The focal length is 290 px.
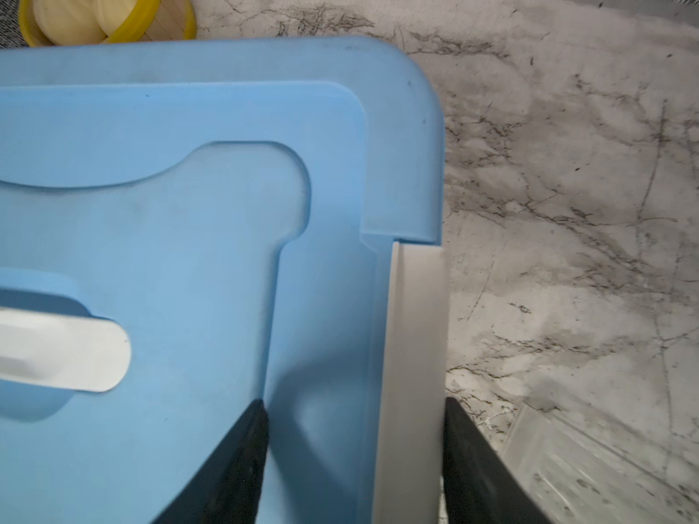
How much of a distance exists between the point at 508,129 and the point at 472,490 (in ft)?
0.949

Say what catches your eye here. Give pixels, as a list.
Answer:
- clear tube rack (574, 468)
- white latch (414, 339)

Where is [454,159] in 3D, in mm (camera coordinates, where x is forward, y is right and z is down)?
(277, 99, -92)

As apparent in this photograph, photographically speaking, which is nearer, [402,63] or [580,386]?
[402,63]

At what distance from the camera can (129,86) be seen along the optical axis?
4.54 inches

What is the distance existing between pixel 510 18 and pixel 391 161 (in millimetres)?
310

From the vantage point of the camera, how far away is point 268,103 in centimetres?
11.1

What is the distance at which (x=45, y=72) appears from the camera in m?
0.122

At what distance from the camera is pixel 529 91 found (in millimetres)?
275

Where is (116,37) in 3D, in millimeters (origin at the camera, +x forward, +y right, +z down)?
(276, -228, -207)

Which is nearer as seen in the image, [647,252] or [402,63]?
[402,63]

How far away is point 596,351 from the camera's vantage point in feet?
0.791

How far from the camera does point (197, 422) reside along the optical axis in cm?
9.9

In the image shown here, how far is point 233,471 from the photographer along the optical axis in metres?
0.070

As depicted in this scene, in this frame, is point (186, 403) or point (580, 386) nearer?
point (186, 403)

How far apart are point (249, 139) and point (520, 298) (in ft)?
0.803

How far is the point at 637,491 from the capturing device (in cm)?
22.6

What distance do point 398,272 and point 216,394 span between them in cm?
7.1
